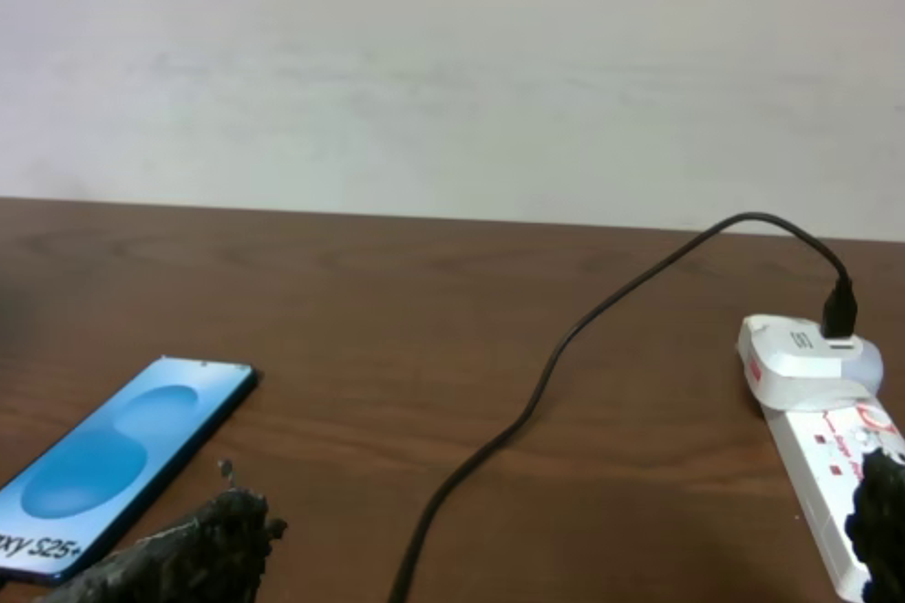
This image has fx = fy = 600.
How far should the hand move laterally to line up with the red markings @ column 878, row 417 in cm? Answer in JSON. Positive means right. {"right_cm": 18.9}
Distance from the jaw tips to the red markings @ column 878, row 417 along the approach axis in cm? Answer in JSON. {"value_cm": 20.6}
